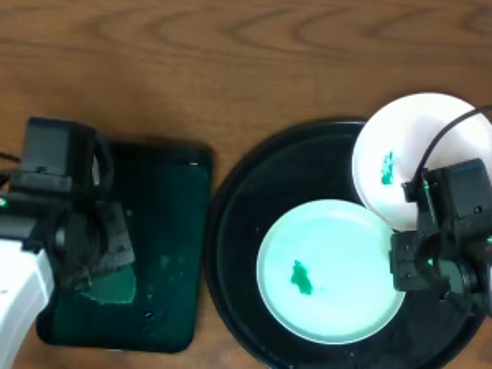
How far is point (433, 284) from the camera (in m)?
0.83
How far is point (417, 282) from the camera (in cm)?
82.5
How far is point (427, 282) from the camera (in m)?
0.83
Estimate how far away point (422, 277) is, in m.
0.83
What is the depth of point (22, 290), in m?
0.51
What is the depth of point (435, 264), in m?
0.77
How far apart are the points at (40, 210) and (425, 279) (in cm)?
44.5
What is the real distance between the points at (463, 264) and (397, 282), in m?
0.16
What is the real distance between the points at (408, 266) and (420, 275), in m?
0.02
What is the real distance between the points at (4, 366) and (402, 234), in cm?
47.2
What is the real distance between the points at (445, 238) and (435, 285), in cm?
8.0
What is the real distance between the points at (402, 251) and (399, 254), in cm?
0.5
